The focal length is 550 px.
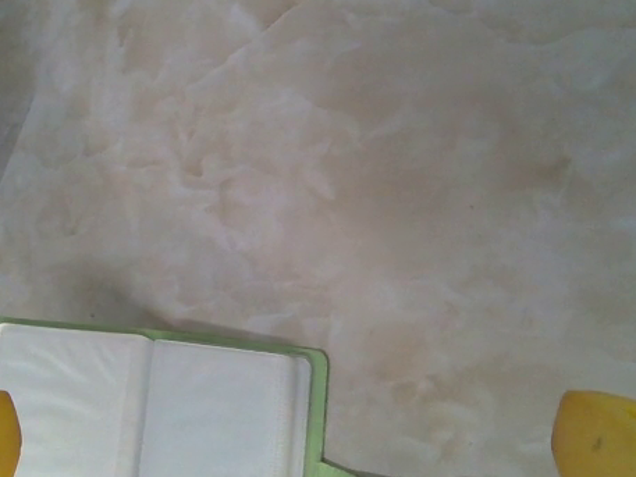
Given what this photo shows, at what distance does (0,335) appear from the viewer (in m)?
0.234

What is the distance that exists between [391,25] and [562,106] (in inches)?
2.96

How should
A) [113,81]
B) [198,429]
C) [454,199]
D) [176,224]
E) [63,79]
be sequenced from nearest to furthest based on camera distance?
1. [454,199]
2. [198,429]
3. [176,224]
4. [113,81]
5. [63,79]

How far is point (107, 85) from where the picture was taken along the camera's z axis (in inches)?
11.54

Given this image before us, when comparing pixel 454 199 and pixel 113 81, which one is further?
pixel 113 81

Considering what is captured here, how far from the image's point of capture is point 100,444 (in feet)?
0.785

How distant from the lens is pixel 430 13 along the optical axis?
0.705 feet

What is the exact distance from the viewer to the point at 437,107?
0.683 feet

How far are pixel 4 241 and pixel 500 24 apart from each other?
0.288m

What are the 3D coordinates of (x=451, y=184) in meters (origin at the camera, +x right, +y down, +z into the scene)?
(0.048, -0.020, 0.202)

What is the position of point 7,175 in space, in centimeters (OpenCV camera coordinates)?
(-19.1, -3.8, 32.2)

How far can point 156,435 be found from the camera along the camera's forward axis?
23.1cm

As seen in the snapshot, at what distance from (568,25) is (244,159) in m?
0.137

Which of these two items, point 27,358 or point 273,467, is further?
point 27,358

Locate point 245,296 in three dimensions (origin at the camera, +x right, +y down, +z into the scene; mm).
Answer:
(-31, 25, 233)

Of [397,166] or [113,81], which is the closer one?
[397,166]

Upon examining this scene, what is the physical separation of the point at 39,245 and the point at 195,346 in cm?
13.3

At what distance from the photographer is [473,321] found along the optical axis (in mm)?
192

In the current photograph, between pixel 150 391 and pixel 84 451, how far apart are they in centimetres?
4.2

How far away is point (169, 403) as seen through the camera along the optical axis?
23.0cm

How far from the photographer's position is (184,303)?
0.812 ft

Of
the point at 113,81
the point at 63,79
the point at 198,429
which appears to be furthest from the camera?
the point at 63,79

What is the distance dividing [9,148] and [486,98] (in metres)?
0.283
